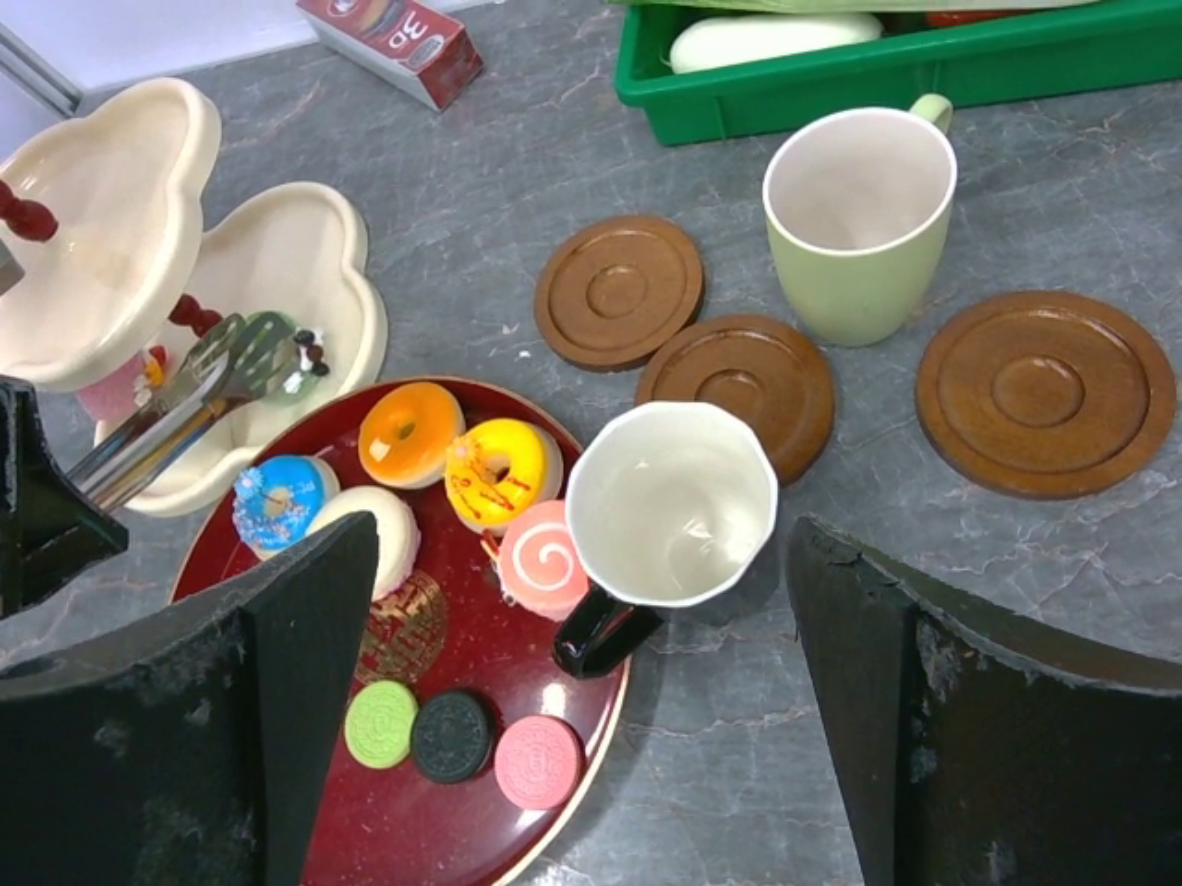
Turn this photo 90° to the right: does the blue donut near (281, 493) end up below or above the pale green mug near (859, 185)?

above

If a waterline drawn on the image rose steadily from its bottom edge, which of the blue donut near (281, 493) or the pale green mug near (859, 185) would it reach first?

the blue donut

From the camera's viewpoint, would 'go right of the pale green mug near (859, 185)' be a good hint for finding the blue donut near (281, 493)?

no

